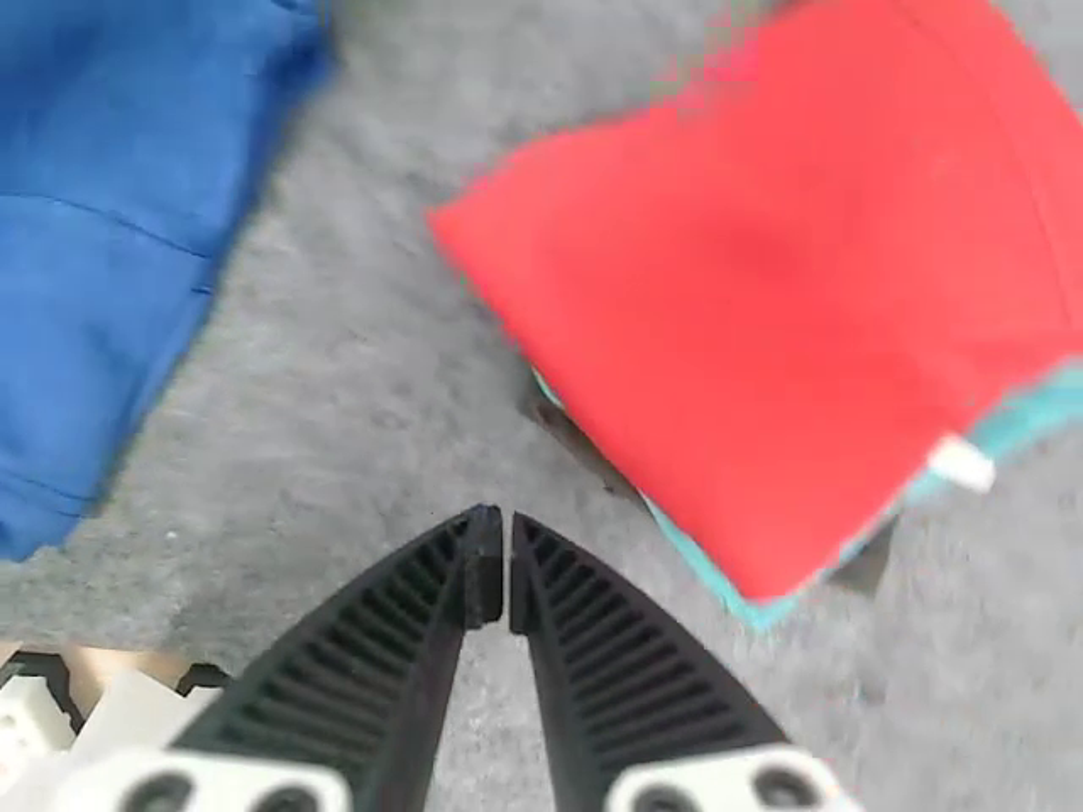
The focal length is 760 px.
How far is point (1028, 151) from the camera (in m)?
0.221
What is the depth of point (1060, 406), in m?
0.256
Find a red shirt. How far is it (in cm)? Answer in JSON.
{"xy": [796, 288], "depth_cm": 22.2}
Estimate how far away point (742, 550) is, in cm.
20.7
